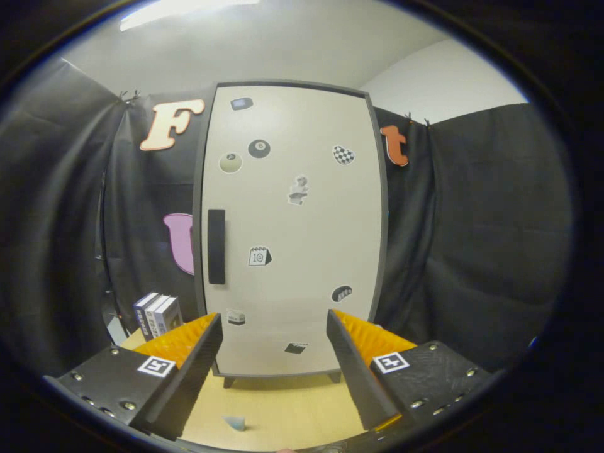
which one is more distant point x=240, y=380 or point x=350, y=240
Point x=240, y=380
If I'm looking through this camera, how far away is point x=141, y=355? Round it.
5 cm
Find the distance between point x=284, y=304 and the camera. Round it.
38 cm
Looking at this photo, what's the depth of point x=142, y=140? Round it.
64 cm
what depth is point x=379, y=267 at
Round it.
41 cm
